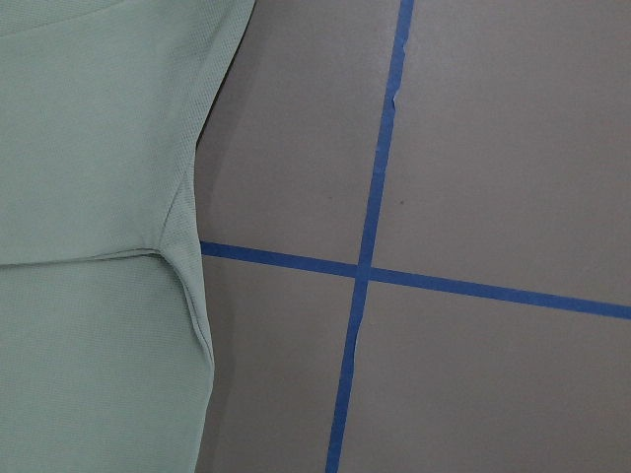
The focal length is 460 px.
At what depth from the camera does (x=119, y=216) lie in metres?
0.34

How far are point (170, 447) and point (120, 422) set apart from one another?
4.1cm

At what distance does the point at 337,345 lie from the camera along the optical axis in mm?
345

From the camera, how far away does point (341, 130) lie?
13.63 inches

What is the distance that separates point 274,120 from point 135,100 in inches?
4.15

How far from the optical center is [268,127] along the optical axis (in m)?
0.35

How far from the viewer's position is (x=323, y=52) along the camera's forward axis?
1.137 ft

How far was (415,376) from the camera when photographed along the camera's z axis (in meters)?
0.34

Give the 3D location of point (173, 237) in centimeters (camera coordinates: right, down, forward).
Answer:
(-10.6, 0.2, 33.5)

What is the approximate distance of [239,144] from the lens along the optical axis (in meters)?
0.35

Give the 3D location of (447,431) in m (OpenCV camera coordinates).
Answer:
(0.099, 0.149, 0.346)

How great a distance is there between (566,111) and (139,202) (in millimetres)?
331

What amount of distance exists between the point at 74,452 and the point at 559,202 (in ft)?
1.35

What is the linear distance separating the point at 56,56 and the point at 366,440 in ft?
1.22

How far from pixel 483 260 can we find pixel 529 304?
4.9 centimetres

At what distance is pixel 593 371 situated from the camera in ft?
1.14

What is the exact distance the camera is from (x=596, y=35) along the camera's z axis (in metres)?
0.35

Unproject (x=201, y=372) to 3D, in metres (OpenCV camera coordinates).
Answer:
(-0.086, 0.103, 0.341)
